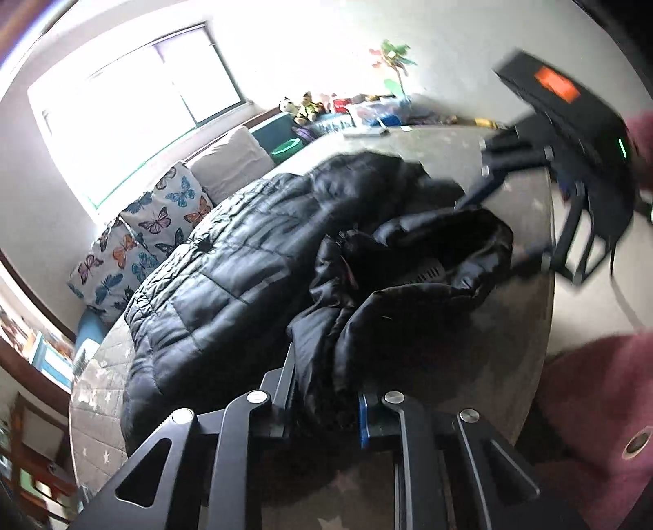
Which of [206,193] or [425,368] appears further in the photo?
[206,193]

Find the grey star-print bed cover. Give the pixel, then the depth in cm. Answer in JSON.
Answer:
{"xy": [510, 318], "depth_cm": 16.9}

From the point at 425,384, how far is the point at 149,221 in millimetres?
1991

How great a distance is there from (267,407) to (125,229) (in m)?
1.996

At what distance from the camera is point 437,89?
134.5cm

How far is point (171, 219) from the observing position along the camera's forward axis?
1587mm

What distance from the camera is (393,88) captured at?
5.081 ft

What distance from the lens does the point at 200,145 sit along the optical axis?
2.367 meters

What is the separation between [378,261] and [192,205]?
1.924m

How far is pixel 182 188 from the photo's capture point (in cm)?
159.1

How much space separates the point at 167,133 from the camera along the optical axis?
202.6 cm

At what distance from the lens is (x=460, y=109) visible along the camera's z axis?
4.478ft

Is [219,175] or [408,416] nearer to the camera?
[408,416]

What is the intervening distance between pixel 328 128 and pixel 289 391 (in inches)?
94.47

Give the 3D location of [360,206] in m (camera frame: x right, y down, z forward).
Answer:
(0.032, -0.072, 0.234)

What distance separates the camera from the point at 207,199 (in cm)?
172.2

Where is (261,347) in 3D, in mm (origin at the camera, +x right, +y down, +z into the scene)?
(-52, 54, 190)
